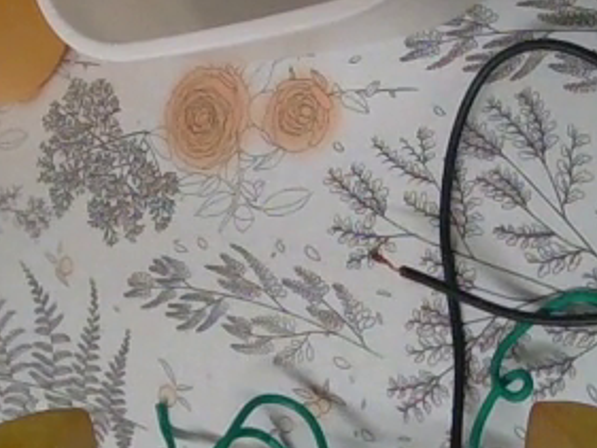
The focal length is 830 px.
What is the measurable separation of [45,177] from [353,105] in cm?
15.1

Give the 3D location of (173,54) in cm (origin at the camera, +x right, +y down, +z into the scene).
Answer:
(-3.6, -4.9, 23.6)

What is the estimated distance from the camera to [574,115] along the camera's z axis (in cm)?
23.7

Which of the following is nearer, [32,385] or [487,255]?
[487,255]

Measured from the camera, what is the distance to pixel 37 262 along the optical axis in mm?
355

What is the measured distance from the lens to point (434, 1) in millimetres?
219

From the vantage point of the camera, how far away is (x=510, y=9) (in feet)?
0.812

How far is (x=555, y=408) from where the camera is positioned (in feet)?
0.292

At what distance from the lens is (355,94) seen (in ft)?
0.904

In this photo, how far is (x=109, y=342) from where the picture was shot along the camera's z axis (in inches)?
13.02

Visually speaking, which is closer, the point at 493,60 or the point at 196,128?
the point at 493,60

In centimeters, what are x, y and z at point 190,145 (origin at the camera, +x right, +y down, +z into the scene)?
(-4.1, -3.0, 31.3)

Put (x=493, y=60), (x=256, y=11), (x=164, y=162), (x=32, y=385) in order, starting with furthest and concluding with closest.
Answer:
(x=32, y=385)
(x=164, y=162)
(x=256, y=11)
(x=493, y=60)

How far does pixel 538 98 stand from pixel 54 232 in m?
0.208

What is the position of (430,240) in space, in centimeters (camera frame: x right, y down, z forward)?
(4.1, 0.5, 26.0)

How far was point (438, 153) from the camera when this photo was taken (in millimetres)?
259

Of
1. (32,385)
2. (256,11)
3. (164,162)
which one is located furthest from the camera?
(32,385)

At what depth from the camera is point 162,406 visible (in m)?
0.315

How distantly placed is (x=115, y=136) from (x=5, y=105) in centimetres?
7.3

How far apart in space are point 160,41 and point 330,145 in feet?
0.238

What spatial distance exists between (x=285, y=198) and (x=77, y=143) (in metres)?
0.108

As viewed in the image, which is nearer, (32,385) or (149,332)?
(149,332)

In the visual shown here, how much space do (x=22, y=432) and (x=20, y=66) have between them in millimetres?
272
